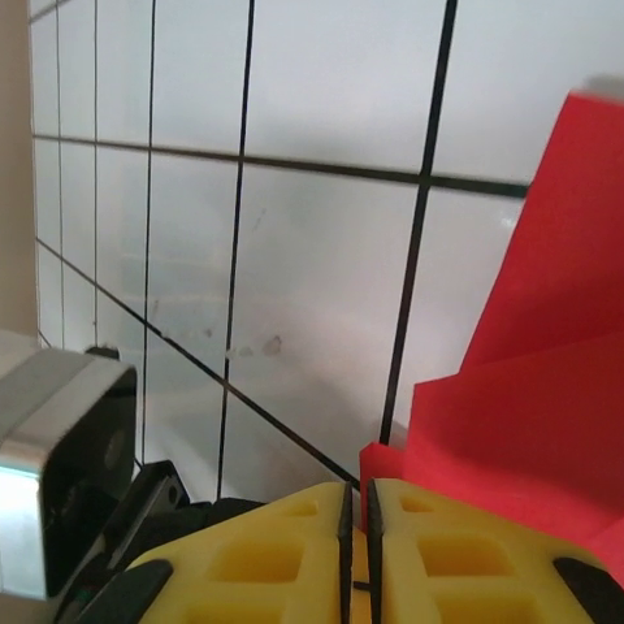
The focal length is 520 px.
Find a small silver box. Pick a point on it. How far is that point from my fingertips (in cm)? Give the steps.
Where the fingertips would meet: pixel (360, 507), depth ≈ 9.3 cm
Small silver box: pixel (33, 458), depth ≈ 10.0 cm
Forward = object depth - fingertip depth = 10.0 - 9.3 = 0.7 cm
Right of the fingertips ≈ -6.4 cm
Down from the fingertips ≈ -0.7 cm
Total distance = sqrt(forward^2 + right^2 + down^2) = sqrt(0.7^2 + (-6.4)^2 + (-0.7)^2) = 6.5 cm
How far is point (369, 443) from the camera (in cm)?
16.4
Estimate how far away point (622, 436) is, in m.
0.110
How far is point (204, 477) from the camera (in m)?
0.263
